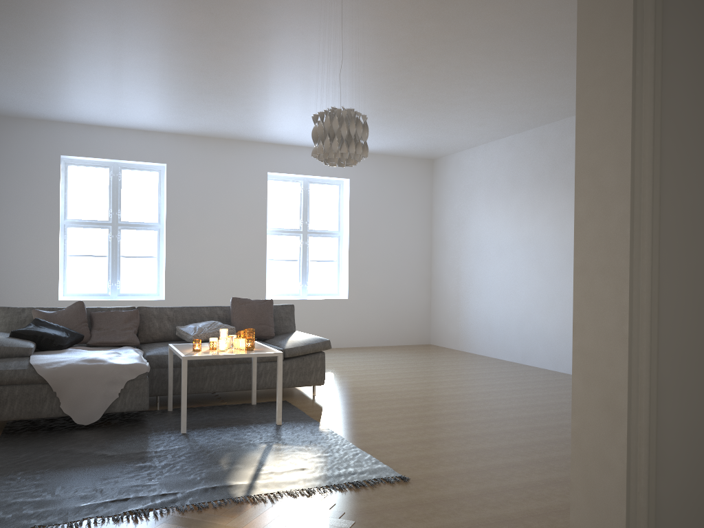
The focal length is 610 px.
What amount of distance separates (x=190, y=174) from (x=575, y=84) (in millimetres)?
4694

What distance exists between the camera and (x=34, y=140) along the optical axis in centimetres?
708

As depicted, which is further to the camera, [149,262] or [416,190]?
[416,190]

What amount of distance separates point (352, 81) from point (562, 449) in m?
3.57

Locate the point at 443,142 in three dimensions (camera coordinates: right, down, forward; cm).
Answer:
(119, -172, 800)

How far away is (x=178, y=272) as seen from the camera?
7732 mm

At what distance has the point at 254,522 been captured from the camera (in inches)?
101

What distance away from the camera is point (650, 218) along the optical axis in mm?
1150

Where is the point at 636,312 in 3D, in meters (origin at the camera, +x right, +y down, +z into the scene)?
(0.54, 0.07, 1.15)

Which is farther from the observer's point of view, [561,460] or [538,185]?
[538,185]

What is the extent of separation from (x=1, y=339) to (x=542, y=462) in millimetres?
3669

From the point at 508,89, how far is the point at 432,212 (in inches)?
143

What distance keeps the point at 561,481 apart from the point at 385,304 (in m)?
5.85

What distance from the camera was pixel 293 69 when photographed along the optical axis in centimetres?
519

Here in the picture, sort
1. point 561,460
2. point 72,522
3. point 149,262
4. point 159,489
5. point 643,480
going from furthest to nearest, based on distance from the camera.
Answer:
point 149,262
point 561,460
point 159,489
point 72,522
point 643,480

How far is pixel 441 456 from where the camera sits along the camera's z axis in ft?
11.6

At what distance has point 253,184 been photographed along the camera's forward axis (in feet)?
26.6

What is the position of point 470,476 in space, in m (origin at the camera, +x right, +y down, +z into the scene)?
(0.62, 1.06, 3.20)

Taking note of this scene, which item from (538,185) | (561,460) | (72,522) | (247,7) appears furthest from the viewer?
(538,185)

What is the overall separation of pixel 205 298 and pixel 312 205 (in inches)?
79.9

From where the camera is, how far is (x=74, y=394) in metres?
3.98

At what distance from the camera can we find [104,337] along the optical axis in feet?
16.5

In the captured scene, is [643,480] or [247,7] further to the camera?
[247,7]
